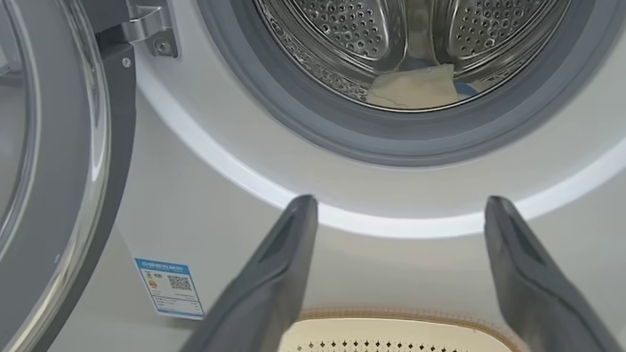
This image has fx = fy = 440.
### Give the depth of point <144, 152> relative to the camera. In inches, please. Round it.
17 in

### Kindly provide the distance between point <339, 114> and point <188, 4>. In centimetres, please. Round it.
15 cm

